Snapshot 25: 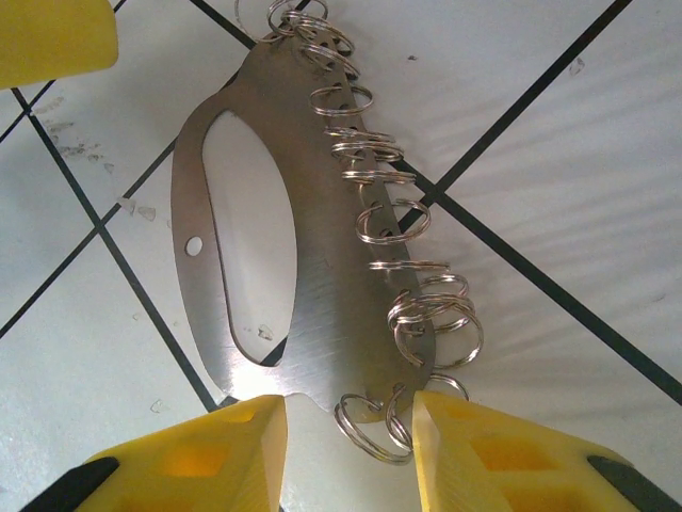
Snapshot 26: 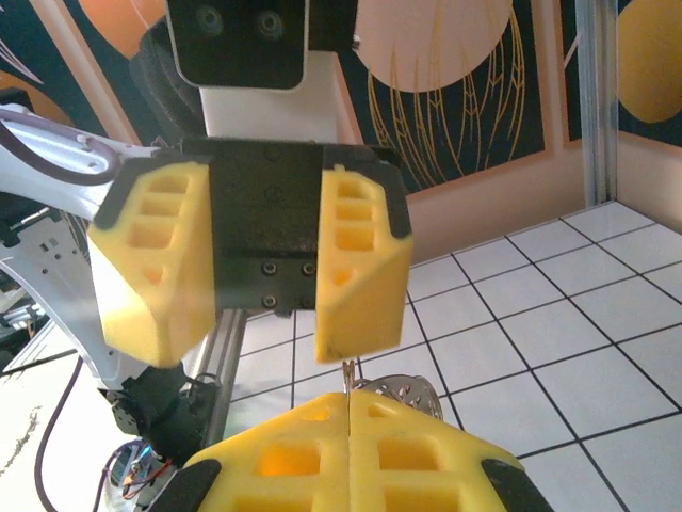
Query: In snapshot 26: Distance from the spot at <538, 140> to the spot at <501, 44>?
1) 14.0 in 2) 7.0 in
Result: 2)
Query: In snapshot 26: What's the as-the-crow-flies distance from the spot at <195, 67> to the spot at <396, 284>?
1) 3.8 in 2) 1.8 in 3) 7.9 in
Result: 1)
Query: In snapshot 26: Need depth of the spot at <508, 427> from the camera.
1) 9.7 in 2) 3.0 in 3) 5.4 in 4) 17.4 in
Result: 4)
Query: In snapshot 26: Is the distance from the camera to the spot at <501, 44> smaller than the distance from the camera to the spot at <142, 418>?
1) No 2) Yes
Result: 1)
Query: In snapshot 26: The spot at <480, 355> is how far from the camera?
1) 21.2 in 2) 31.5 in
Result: 1)
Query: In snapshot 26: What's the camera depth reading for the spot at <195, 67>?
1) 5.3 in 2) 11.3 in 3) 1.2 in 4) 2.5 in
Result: 1)
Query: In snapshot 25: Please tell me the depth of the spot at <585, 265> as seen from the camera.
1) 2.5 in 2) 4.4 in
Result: 2)
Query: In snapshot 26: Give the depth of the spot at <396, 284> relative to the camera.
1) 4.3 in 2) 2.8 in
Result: 1)
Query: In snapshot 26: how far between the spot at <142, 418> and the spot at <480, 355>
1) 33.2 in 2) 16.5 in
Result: 2)
